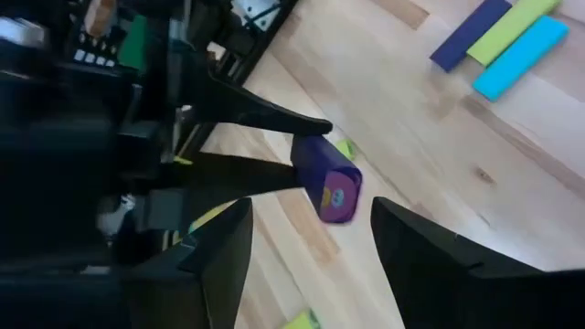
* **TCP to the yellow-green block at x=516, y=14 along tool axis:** 20.0 cm.
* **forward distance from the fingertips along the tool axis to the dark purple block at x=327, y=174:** 0.5 cm.
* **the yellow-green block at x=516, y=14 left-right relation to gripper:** Right.
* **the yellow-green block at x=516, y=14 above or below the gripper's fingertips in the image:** Above.
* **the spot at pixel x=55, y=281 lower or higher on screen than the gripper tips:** Lower.
